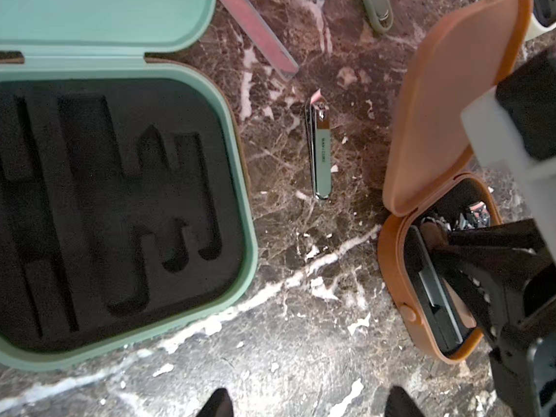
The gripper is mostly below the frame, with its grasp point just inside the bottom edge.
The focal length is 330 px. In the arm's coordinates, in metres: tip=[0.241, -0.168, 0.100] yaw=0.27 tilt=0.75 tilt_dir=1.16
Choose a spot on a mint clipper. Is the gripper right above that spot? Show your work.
Mint clipper: pixel (320, 152)
Spot straight below the gripper: (222, 337)
Gap right in the image: about 0.053 m
Gap up in the image: about 0.095 m
Image right, in the arm's axes = (cos(yaw), sin(yaw)) = (cos(0.27), sin(0.27)) = (0.964, 0.267)
Image up, in the arm's axes = (-sin(yaw), cos(yaw)) = (-0.267, 0.964)
Move = gap right * image right + gap up * image up = 0.053 * (0.964, 0.267) + 0.095 * (-0.267, 0.964) = (0.026, 0.106) m
New position = tip + move = (0.241, -0.168) + (0.026, 0.106) = (0.267, -0.062) m
Distance to move = sqrt(0.026^2 + 0.106^2) = 0.109 m
Lined up (within 0.02 m)? 0.109 >= 0.02, so no
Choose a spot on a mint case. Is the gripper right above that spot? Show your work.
Mint case: pixel (247, 219)
Spot straight below the gripper: (222, 337)
Gap right in the image: about 0.005 m
Gap up in the image: about 0.056 m
Image right, in the arm's axes = (cos(yaw), sin(yaw)) = (cos(0.27), sin(0.27)) = (0.964, 0.267)
Image up, in the arm's axes = (-sin(yaw), cos(yaw)) = (-0.267, 0.964)
Move = gap right * image right + gap up * image up = 0.005 * (0.964, 0.267) + 0.056 * (-0.267, 0.964) = (-0.010, 0.055) m
New position = tip + move = (0.241, -0.168) + (-0.010, 0.055) = (0.231, -0.113) m
Distance to move = sqrt((-0.010)^2 + 0.055^2) = 0.056 m
Lined up (within 0.02 m)? 0.056 >= 0.02, so no
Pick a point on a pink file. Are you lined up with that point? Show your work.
Pink file: pixel (257, 26)
Spot straight below the gripper: (222, 337)
Gap right in the image: about 0.015 m
Gap up in the image: about 0.161 m
Image right, in the arm's axes = (cos(yaw), sin(yaw)) = (cos(0.27), sin(0.27)) = (0.964, 0.267)
Image up, in the arm's axes = (-sin(yaw), cos(yaw)) = (-0.267, 0.964)
Move = gap right * image right + gap up * image up = 0.015 * (0.964, 0.267) + 0.161 * (-0.267, 0.964) = (-0.029, 0.159) m
New position = tip + move = (0.241, -0.168) + (-0.029, 0.159) = (0.212, -0.009) m
Distance to move = sqrt((-0.029)^2 + 0.159^2) = 0.162 m
Lined up (within 0.02 m)? 0.162 >= 0.02, so no
